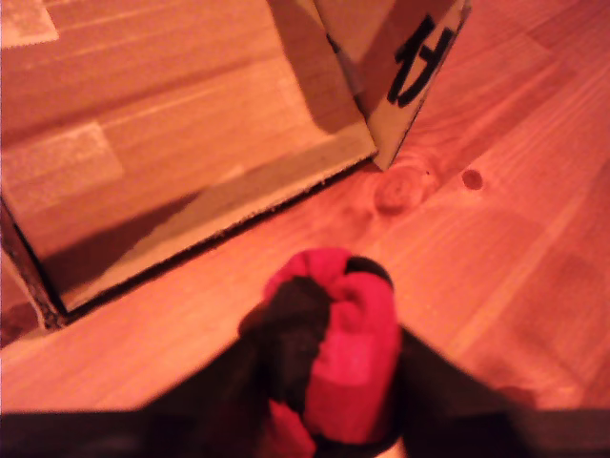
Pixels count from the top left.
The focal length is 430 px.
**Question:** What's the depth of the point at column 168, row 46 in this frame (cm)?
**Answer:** about 14.8 cm

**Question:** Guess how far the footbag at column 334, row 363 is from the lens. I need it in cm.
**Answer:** about 9.1 cm

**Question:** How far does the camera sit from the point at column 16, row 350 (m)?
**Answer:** about 0.128 m

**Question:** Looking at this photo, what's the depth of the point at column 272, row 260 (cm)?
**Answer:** about 16.2 cm

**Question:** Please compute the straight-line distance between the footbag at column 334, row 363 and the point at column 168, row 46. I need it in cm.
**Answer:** about 12.0 cm

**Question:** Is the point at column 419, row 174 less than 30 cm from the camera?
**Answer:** yes

